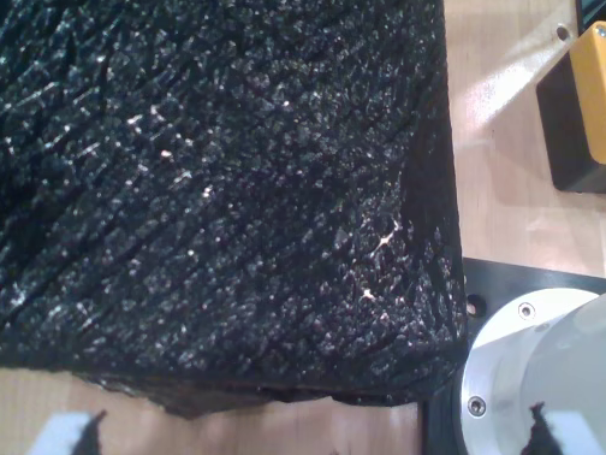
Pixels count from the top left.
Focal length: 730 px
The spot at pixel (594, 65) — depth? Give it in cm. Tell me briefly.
Estimated at 36.3 cm.
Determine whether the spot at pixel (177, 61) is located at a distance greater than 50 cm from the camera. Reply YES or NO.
NO
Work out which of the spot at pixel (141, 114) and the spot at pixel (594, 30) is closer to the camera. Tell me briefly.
The spot at pixel (141, 114), by the look of it.
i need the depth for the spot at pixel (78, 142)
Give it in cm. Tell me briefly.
I'd say 23.9 cm.
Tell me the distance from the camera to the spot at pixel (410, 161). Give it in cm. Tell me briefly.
I'd estimate 27.3 cm.
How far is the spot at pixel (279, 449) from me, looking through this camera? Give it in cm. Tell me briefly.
Estimated at 31.4 cm.
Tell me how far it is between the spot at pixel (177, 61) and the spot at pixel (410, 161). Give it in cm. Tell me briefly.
9.2 cm
